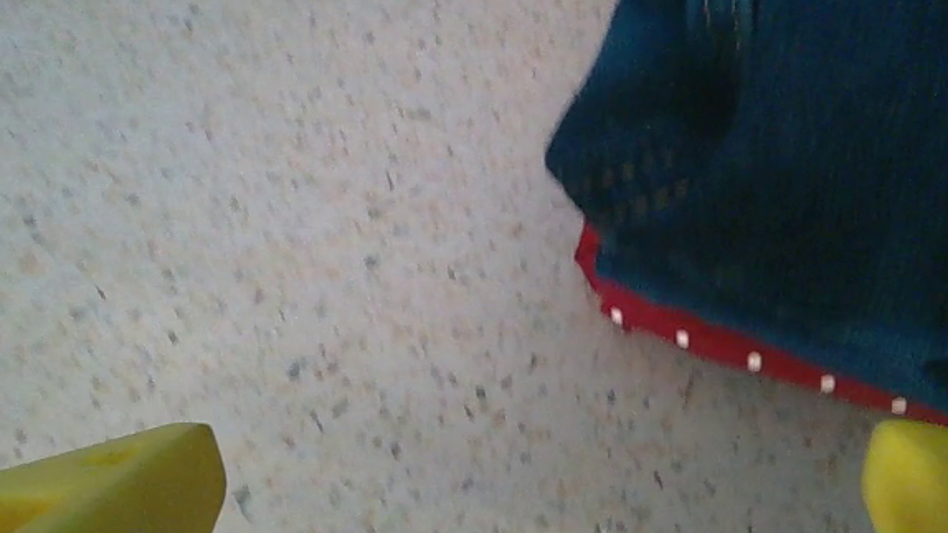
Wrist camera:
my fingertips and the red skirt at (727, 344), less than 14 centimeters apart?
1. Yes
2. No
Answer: 1. Yes
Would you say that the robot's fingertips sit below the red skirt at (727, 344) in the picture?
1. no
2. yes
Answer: 2. yes
